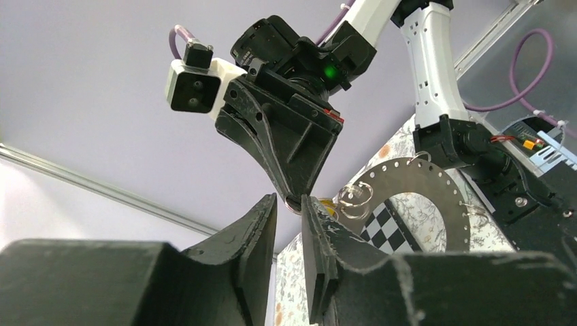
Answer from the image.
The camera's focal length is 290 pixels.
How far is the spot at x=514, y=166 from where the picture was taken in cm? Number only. 44.2
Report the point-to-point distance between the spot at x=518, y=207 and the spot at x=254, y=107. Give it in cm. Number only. 41.3
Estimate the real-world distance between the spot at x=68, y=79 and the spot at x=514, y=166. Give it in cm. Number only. 98.4
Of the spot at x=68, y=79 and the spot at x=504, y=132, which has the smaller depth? spot at x=504, y=132
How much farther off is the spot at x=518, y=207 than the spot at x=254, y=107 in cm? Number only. 18.1
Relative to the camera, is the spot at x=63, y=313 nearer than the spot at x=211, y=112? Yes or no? Yes
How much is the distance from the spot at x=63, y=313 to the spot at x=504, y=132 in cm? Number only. 61.2
